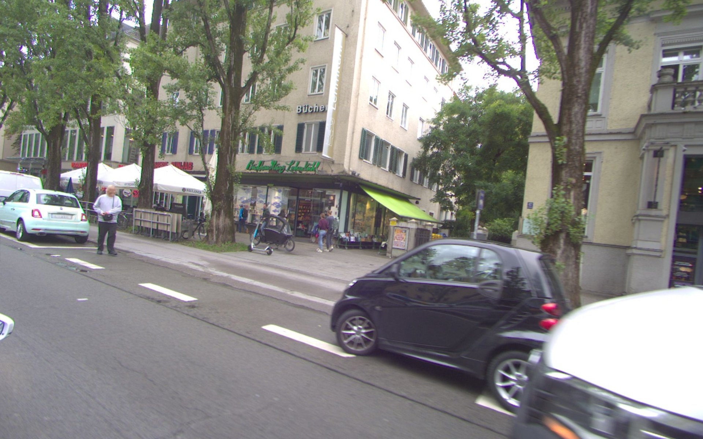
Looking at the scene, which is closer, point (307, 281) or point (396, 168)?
point (307, 281)

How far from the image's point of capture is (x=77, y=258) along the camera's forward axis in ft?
28.5

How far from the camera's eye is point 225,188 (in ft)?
45.2

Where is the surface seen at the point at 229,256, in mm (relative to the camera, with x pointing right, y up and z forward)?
(-4029, -840, 11718)

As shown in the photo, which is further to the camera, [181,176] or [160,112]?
[181,176]

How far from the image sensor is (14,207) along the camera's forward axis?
1070 centimetres

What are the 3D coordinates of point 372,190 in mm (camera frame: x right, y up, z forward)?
(1086, 2043, 19923)

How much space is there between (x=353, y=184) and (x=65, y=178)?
60.3ft

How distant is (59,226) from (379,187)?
46.7ft

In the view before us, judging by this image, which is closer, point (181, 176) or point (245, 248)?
point (245, 248)

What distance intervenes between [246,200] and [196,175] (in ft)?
13.7

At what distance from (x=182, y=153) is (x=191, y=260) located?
19.1 metres

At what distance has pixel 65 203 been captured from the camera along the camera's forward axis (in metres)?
11.0

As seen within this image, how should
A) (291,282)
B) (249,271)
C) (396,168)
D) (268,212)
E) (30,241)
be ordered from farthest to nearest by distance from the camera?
(396,168) → (268,212) → (30,241) → (249,271) → (291,282)

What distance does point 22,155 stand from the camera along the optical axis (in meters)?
44.0

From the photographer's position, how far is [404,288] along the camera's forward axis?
158 inches

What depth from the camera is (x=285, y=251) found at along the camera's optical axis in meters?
14.6

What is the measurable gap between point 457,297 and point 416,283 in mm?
481

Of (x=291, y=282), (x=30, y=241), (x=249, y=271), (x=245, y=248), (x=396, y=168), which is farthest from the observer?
(x=396, y=168)

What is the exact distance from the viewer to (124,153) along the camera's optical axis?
32693 mm

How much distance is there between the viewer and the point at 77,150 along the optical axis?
118ft

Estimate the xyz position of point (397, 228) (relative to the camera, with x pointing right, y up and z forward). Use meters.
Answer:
(2.08, 0.06, 17.09)

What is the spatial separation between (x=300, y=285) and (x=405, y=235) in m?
9.23
